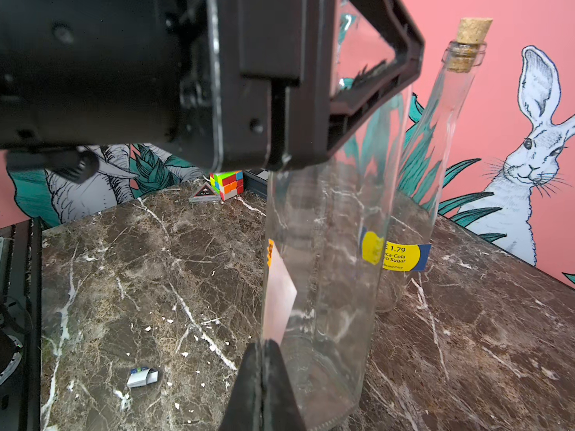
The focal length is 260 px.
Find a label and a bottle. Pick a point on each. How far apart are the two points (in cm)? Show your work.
Label: at (404, 257), depth: about 31.2 cm
Bottle: at (430, 134), depth: about 25.8 cm
Offset in the image plane: about 12.2 cm
Depth offset = 31.2 - 25.8 = 5.4 cm
Distance = sqrt(offset in the image plane^2 + depth offset^2) = sqrt(12.2^2 + 5.4^2) = 13.3 cm
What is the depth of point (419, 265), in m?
0.32
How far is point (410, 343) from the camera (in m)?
0.35
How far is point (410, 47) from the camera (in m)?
0.10
